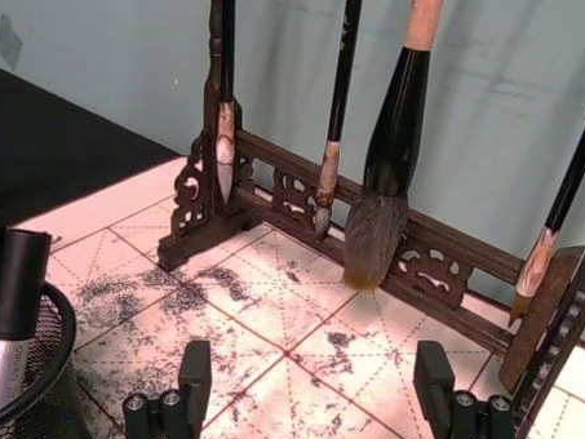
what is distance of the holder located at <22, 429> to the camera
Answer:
Approximately 190 mm
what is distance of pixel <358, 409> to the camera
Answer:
Approximately 298 mm
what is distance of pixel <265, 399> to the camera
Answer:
Approximately 299 mm
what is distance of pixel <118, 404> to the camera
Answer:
Approximately 289 mm
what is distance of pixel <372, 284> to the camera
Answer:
Approximately 292 mm
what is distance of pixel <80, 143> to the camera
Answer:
Approximately 546 mm
